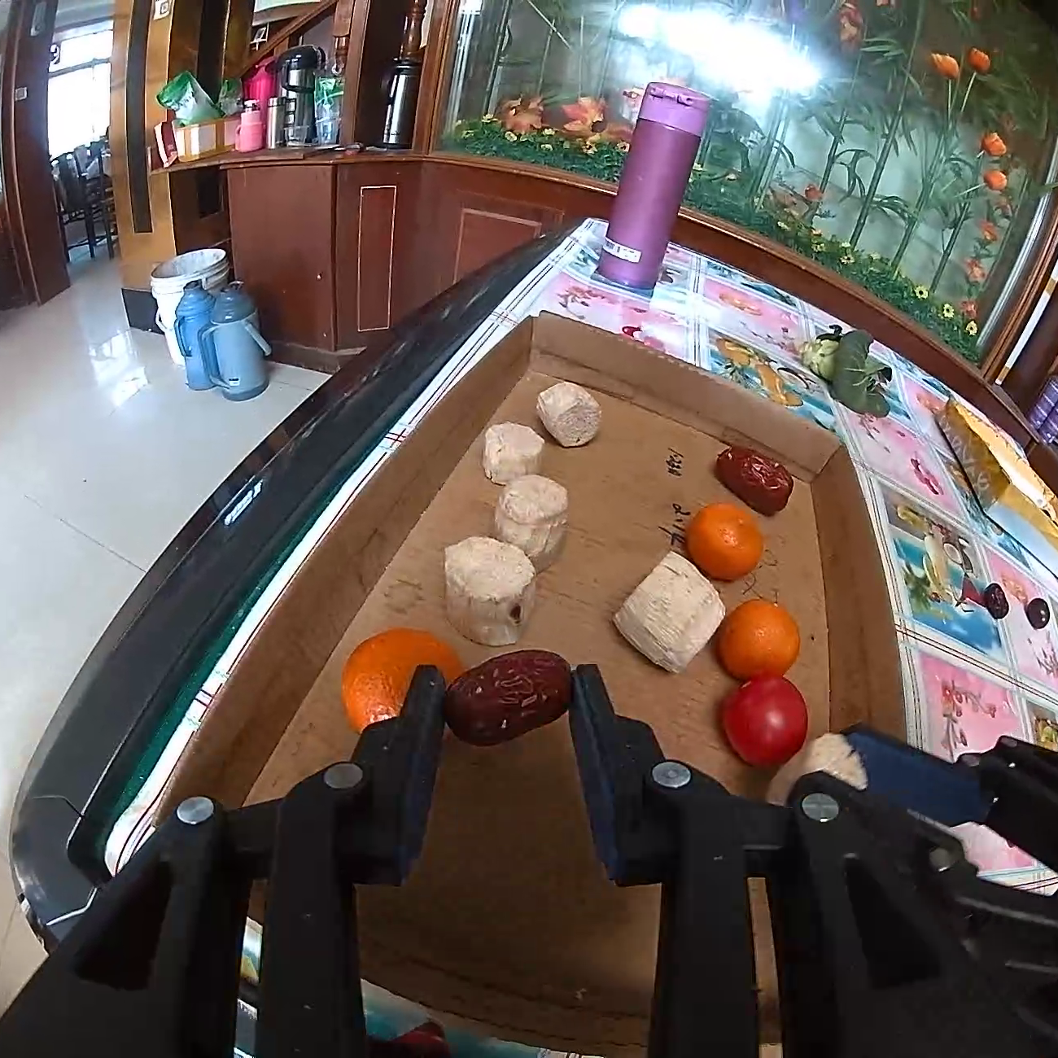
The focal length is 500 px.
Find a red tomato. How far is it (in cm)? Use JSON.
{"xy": [765, 714], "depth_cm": 13.8}
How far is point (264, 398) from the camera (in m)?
1.388
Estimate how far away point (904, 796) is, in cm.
9.9
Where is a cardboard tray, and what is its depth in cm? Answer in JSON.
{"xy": [508, 931], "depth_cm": 11.0}
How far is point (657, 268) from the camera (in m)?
0.426
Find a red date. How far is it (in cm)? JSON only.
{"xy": [517, 692], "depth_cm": 10.9}
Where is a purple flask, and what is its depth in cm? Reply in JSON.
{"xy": [657, 207], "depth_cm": 37.1}
